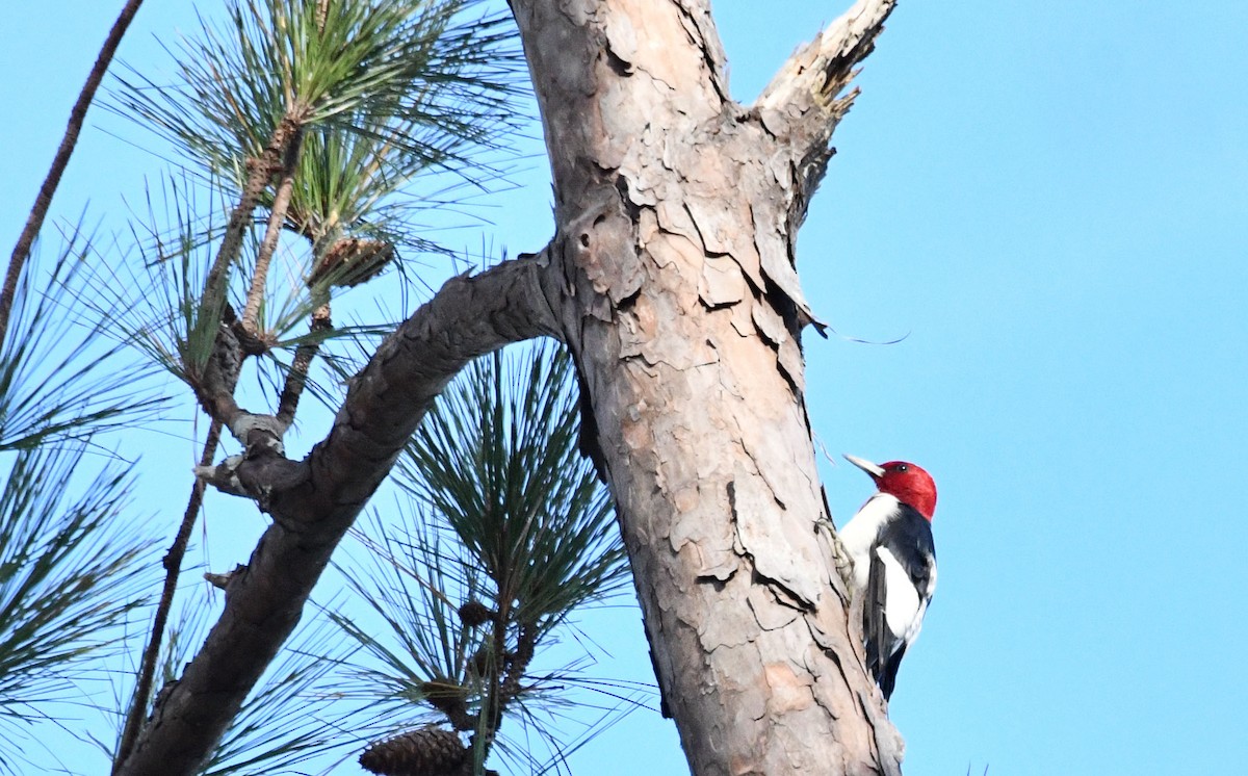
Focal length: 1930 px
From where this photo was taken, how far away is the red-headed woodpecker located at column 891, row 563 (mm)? 1604 mm.
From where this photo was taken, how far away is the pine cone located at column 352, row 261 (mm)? 1516 mm.
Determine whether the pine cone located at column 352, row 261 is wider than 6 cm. Nope.
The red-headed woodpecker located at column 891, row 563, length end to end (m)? 0.205 m.
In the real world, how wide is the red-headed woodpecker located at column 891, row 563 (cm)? 7.1 cm.
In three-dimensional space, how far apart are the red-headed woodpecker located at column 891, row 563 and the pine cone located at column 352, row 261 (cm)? 50.7 cm.
